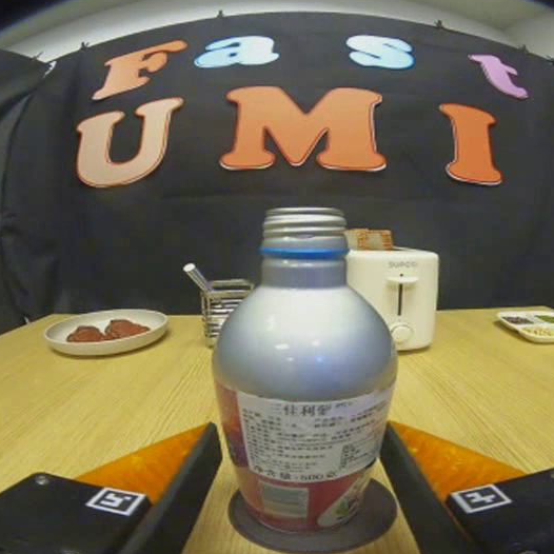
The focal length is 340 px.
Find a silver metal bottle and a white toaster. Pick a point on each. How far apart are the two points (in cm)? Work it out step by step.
Silver metal bottle: pixel (304, 370), depth ≈ 9.8 cm
White toaster: pixel (396, 295), depth ≈ 36.8 cm
Gap in the image plane ≈ 12.1 cm
Depth gap = 36.8 − 9.8 = 27.0 cm
Distance = √(gap in the image plane² + depth gap²) = √(12.1² + 27.0²) = 29.6 cm
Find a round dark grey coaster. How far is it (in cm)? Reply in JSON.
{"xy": [313, 530], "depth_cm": 13.0}
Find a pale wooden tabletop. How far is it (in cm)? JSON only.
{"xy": [8, 413], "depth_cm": 23.8}
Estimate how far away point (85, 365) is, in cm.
37.0
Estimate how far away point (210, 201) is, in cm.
66.8
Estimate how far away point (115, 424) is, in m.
0.25
